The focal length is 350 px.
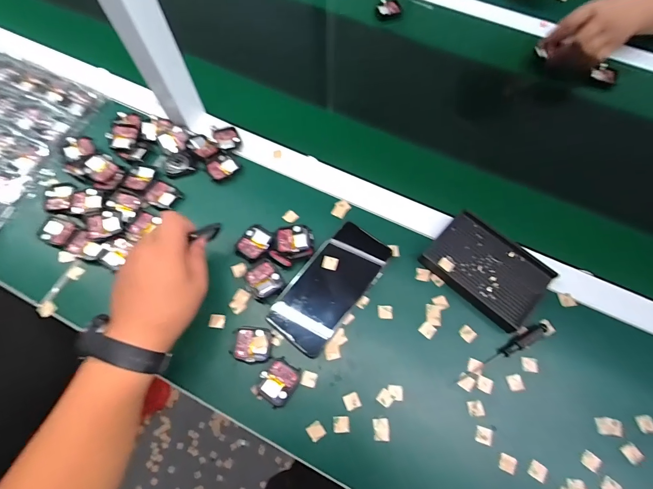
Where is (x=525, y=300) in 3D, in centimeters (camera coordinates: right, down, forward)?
(23.6, 6.7, 40.9)

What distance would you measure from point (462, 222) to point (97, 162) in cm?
49.6

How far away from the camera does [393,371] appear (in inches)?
15.46

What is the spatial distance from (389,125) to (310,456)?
93.3 cm

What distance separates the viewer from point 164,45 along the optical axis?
16.15 inches

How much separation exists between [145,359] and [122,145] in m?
0.327

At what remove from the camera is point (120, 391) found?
0.324m

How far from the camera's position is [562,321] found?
0.419 m

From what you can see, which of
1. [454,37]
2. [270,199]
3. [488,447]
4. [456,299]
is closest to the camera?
[488,447]

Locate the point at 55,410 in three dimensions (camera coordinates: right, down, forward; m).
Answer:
(-0.233, 0.143, 0.297)

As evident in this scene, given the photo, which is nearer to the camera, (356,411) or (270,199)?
(356,411)

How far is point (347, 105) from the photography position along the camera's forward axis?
1114mm

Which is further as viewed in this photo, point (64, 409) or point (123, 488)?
point (123, 488)

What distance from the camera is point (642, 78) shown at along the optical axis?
602 mm

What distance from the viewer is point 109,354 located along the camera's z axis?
11.89 inches

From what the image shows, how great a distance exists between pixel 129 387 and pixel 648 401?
55.6 centimetres

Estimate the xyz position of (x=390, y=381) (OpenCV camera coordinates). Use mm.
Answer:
(72, 154, 388)

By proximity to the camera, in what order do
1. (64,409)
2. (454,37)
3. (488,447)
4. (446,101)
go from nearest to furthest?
(64,409) → (488,447) → (454,37) → (446,101)

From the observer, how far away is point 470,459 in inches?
14.27

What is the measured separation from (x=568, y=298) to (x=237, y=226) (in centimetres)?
42.5

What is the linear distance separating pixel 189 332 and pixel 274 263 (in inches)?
5.00

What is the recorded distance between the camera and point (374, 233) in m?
0.453

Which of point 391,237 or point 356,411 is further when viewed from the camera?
point 391,237
